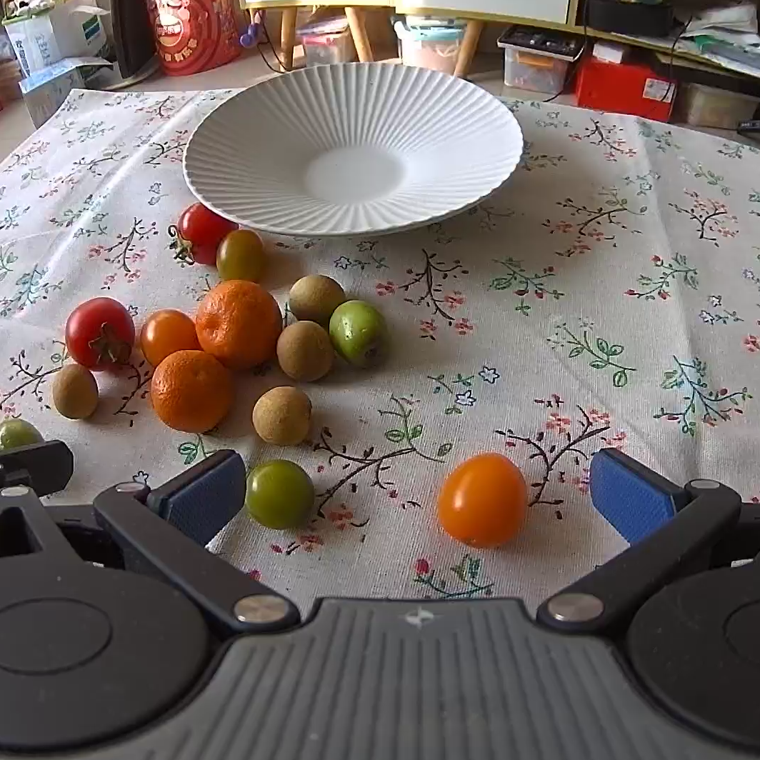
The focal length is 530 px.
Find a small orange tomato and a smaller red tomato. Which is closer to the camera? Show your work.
Small orange tomato: pixel (483, 500), depth ≈ 17.4 cm
Smaller red tomato: pixel (98, 329), depth ≈ 22.1 cm
Depths: 17.4 < 22.1
Closer: small orange tomato
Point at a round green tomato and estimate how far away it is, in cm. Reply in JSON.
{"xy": [280, 491], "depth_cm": 18.4}
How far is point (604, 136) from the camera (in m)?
0.373
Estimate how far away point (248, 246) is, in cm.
26.7
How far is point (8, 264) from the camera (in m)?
0.294
